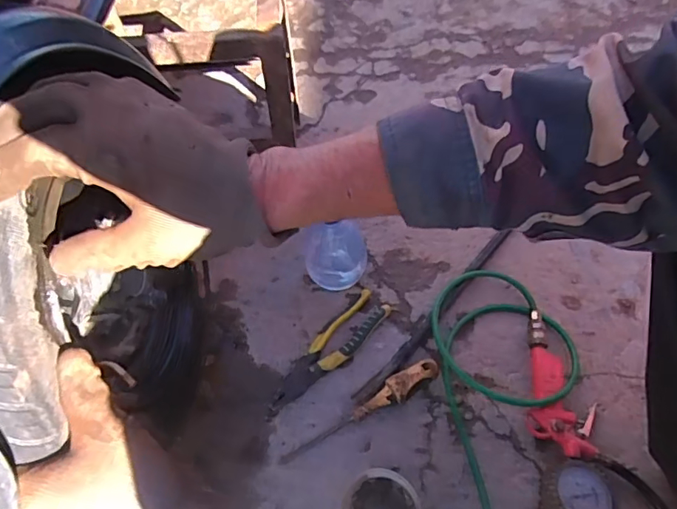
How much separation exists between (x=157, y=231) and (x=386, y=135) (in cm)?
15.0

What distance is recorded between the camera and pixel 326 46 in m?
1.033

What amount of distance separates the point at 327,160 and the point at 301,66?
0.747m

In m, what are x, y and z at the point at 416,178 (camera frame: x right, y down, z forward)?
(0.048, -0.047, 0.316)

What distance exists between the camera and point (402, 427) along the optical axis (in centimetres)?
60.7

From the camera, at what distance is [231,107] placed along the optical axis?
950 millimetres

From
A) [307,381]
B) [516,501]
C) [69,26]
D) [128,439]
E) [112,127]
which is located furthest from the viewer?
[307,381]

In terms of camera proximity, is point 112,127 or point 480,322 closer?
point 112,127

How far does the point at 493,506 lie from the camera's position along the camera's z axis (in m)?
0.555

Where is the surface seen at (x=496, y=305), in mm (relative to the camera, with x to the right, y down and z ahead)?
(212, 68, 689)

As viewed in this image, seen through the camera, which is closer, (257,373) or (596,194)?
(596,194)

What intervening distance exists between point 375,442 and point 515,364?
0.203 m

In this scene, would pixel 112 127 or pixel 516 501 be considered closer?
pixel 112 127

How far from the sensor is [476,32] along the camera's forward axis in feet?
3.418

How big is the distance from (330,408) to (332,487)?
0.088 meters

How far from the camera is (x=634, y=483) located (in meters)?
0.555

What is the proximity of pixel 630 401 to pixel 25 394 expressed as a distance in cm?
62.3

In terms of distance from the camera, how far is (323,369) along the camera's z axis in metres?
0.640

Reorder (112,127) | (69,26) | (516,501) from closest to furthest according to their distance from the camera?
(112,127), (69,26), (516,501)

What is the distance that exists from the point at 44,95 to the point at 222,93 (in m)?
0.724

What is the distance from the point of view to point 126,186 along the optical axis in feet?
0.916

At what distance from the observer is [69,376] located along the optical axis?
1.026 ft

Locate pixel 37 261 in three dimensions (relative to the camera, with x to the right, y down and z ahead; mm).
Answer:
(-182, 4, 309)
